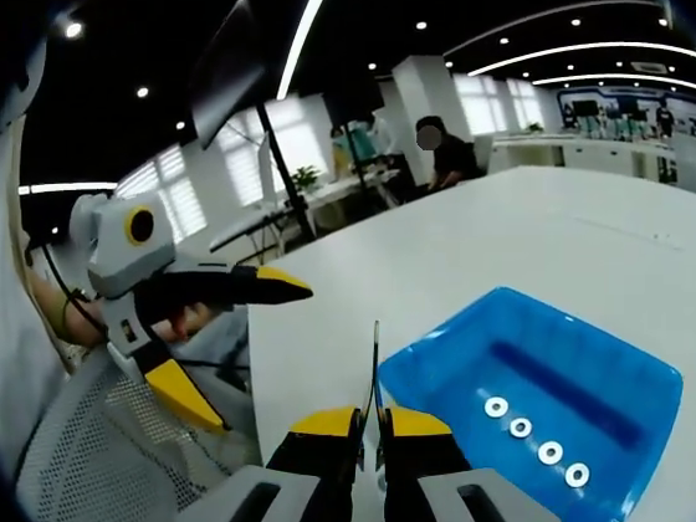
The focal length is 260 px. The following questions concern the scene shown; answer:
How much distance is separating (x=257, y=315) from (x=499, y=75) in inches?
254.08

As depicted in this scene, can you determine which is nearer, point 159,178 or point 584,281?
point 584,281

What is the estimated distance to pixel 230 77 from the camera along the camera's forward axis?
0.598m

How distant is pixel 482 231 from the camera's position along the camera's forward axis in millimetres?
421

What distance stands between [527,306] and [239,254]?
4310 millimetres

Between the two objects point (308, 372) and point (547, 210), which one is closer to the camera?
point (308, 372)

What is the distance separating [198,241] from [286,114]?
249.6cm

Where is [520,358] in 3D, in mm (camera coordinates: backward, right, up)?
(-163, 133, -75)

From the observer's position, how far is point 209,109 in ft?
2.457

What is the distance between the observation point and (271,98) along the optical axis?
11.865 feet

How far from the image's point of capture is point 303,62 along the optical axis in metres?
2.965

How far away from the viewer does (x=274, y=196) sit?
0.765 meters

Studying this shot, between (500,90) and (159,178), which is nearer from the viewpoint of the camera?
(159,178)

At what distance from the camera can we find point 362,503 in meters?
0.111

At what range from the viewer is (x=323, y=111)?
385.7cm

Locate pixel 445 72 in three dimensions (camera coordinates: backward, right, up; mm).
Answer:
(-3030, 1386, 2895)

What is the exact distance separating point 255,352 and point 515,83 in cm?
684.7
